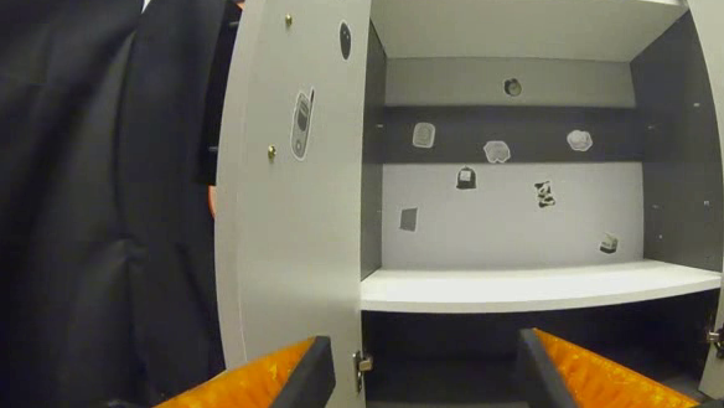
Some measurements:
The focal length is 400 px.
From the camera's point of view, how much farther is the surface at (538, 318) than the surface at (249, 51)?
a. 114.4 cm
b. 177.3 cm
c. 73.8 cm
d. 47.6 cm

d. 47.6 cm

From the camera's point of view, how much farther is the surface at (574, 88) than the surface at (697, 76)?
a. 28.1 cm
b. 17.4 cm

a. 28.1 cm

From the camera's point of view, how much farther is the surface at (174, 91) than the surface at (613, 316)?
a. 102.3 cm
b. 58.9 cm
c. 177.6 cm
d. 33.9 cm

d. 33.9 cm

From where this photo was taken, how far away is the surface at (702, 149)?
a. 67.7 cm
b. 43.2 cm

b. 43.2 cm

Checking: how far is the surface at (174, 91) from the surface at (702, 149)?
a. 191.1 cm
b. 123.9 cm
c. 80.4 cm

b. 123.9 cm

